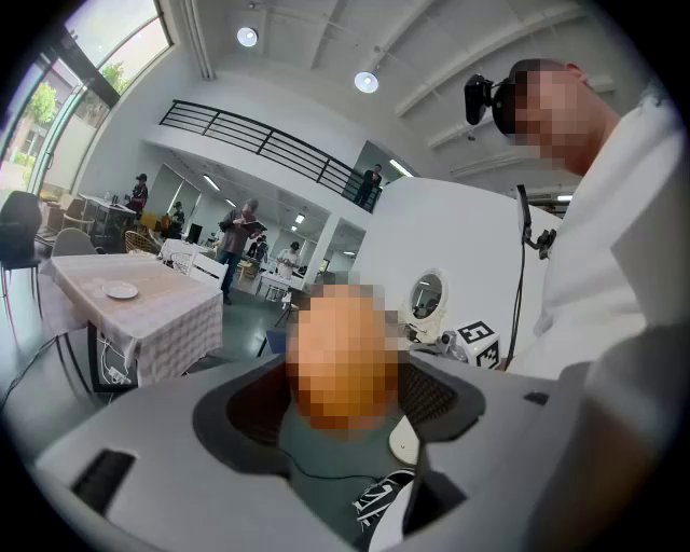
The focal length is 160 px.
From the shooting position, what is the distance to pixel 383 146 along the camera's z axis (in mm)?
4016

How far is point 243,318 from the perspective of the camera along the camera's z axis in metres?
2.264

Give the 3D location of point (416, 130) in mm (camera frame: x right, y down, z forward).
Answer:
(2377, -4909, 4225)

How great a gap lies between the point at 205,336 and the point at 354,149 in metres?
4.950

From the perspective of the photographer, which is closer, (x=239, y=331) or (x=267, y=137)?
(x=239, y=331)

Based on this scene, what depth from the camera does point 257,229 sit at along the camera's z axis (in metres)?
2.128

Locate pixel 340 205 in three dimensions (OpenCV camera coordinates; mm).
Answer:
(-155, -1624, 3627)

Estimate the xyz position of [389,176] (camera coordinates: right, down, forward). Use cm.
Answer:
(144.5, -332.8, 491.4)

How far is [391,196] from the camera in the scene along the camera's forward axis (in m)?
3.596

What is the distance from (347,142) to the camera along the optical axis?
3678 mm

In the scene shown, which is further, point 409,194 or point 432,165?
point 432,165

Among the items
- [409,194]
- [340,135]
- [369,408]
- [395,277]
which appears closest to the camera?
[369,408]

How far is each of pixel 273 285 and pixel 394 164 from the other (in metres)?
5.264

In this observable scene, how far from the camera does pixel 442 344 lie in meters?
0.253

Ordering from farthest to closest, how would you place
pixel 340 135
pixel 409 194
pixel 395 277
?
1. pixel 340 135
2. pixel 409 194
3. pixel 395 277

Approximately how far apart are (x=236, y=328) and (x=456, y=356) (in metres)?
2.465

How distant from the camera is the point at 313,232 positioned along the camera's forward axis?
5757 mm

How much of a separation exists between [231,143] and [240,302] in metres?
3.548

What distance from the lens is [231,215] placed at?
6.811 ft

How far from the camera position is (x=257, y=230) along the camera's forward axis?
2.140m

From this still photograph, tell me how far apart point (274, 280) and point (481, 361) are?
12.384ft

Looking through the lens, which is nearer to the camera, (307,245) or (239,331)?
(239,331)

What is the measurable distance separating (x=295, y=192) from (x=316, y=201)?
489 millimetres
